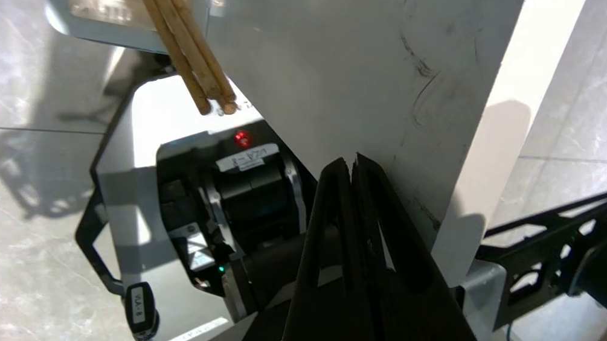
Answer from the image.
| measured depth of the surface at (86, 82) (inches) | 29 |
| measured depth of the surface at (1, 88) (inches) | 27 |
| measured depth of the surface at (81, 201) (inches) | 33 |
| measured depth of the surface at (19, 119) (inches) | 29 |
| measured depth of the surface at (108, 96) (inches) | 30 |
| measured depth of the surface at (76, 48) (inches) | 28 |
